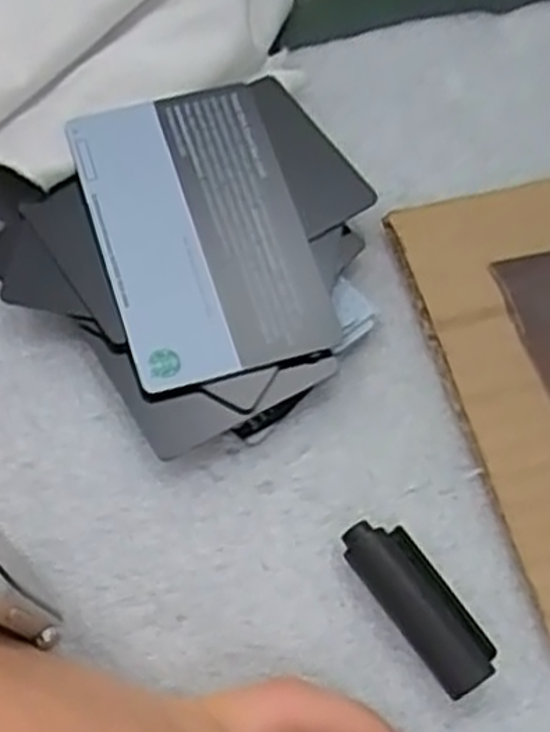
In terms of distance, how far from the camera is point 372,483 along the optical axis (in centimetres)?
23.2

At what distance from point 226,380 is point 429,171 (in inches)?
3.73

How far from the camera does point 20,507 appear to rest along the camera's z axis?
221mm

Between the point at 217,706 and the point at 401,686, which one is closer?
the point at 217,706

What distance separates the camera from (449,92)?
0.288 m

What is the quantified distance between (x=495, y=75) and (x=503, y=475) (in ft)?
0.422

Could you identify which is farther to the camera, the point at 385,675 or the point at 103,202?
the point at 103,202

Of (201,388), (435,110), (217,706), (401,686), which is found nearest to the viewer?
(217,706)

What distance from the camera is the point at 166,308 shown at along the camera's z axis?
0.776ft

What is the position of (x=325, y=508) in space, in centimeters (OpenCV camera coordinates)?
(1.2, 3.6, 22.8)

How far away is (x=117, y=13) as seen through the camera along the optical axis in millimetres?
277

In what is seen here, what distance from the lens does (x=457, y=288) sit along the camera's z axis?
0.832ft

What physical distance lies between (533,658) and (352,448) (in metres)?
0.066

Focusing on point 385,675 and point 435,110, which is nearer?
point 385,675

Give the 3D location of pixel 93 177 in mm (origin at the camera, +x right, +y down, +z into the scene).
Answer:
(-49, -50, 251)

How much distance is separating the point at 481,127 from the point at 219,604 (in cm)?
16.1

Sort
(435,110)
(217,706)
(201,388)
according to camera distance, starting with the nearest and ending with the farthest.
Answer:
(217,706)
(201,388)
(435,110)

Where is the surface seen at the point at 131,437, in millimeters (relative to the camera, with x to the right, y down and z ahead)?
(-37, 18, 232)

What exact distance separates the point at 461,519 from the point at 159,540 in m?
0.075

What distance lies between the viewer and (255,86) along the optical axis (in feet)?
0.895

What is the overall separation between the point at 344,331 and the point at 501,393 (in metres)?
0.043

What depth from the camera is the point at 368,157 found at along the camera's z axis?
0.279 m

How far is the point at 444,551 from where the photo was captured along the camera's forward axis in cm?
22.7
